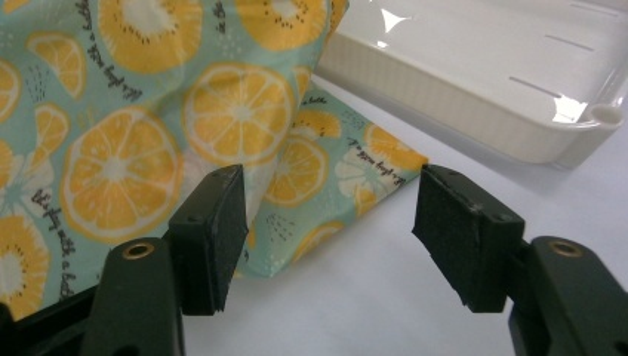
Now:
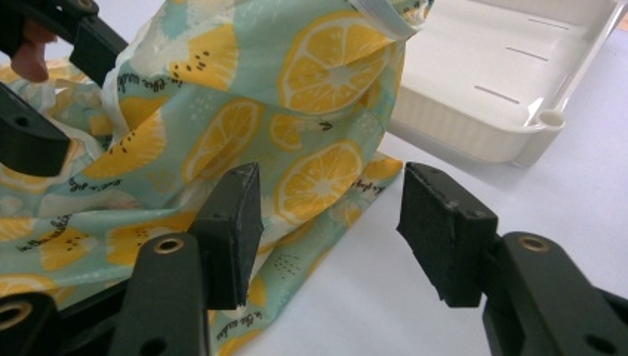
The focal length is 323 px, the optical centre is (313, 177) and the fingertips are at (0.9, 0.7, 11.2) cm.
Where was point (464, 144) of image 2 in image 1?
[498, 141]
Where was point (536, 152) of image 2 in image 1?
[583, 152]
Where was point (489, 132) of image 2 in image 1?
[530, 129]
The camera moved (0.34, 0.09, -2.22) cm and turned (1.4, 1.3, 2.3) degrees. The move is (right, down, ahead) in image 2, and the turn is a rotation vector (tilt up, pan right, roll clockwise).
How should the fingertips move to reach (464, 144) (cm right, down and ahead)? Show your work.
In image 1: (498, 141)
Lens distortion: small
Without the rotation = (498, 141) rotated by (-1.4, -1.3, -2.3) degrees = (487, 142)
Shift in x = 487 - 464 = 23 px
Pixels from centre = 487 - 313 = 174 px
Depth = (focal length * move right - pixels from centre * move ahead) / shift = (323 * 0.34 - 174 * (-2.22)) / 23 = (109.82 - (-386.28)) / 23 = 496.1 / 23 = 21.6 cm
Right of the camera = (x - centre x) * depth / focal length = (464 - 313) * 21.6 / 323 = 10.1 cm
Down from the camera = (y - centre y) * depth / focal length = (144 - 177) * 21.6 / 323 = -2.2 cm
Offset = (right, down, depth) - fingertips = (10.1, -2.2, 21.6) - (0.9, 0.7, 11.2) = (9.2, -2.9, 10.4) cm
Is that point where the fingertips would close? no
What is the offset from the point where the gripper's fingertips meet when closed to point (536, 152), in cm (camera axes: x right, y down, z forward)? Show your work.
In image 1: (583, 152)
Lens distortion: small
Without the rotation = (583, 152) rotated by (-1.4, -1.3, -2.3) degrees = (569, 150)
Shift in x = 569 - 536 = 33 px
Pixels from centre = 569 - 313 = 256 px
Depth = (focal length * move right - pixels from centre * move ahead) / shift = (323 * 0.34 - 256 * (-2.22)) / 33 = (109.82 - (-568.32)) / 33 = 678.14 / 33 = 20.5 cm
Right of the camera = (x - centre x) * depth / focal length = (536 - 313) * 20.5 / 323 = 14.2 cm
Down from the camera = (y - centre y) * depth / focal length = (152 - 177) * 20.5 / 323 = -1.6 cm
Offset = (right, down, depth) - fingertips = (14.2, -1.6, 20.5) - (0.9, 0.7, 11.2) = (13.3, -2.3, 9.3) cm
Is that point where the fingertips would close? no
